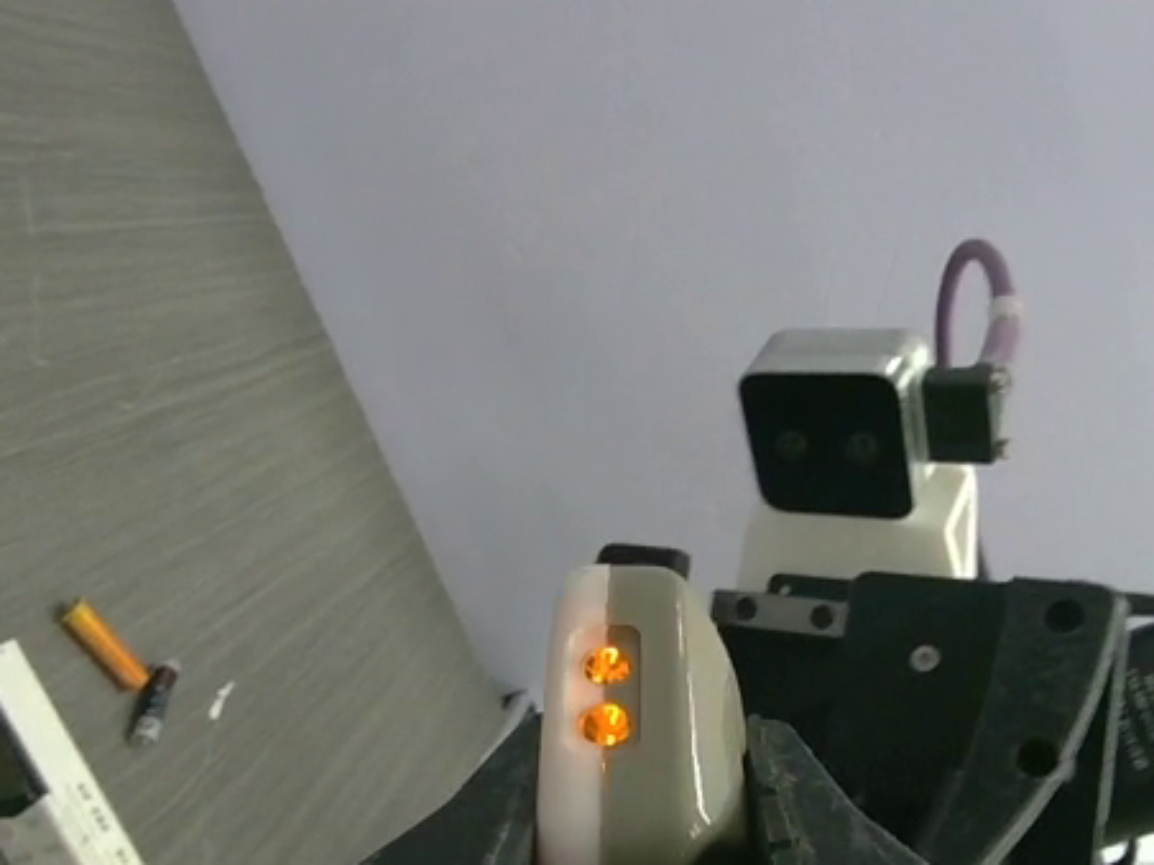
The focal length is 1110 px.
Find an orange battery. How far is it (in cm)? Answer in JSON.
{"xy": [128, 672], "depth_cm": 45.2}
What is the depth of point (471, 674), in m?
0.78
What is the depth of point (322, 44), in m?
0.69
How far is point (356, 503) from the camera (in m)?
0.70
